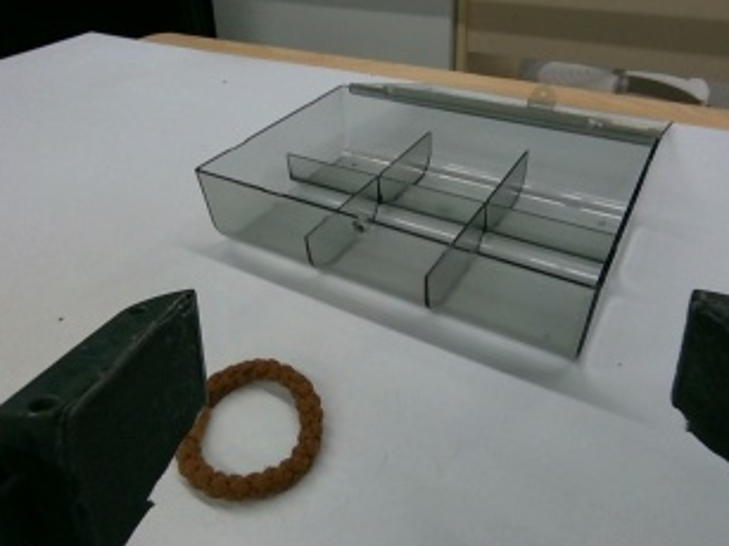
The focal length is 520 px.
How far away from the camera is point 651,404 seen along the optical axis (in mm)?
174

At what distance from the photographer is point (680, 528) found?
14.1 centimetres

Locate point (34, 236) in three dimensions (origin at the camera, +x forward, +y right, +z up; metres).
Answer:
(0.289, -0.180, 0.020)

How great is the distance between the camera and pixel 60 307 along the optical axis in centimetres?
24.0

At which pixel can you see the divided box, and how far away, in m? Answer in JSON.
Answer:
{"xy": [447, 217], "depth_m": 0.252}

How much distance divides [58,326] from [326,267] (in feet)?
0.39

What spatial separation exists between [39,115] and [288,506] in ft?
1.39

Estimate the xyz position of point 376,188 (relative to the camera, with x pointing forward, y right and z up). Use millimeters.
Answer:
(262, 6, 43)

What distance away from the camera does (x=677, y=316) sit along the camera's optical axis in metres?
0.20

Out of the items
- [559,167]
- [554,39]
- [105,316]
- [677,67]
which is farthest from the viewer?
[554,39]

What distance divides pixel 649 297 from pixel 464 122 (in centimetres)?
13.6

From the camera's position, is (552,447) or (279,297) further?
(279,297)

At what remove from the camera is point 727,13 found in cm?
106.5

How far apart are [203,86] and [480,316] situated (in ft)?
1.22

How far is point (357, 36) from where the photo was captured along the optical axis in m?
1.52

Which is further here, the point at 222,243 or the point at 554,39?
the point at 554,39

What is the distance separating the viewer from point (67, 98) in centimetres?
46.3

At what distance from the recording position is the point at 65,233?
28.9 centimetres
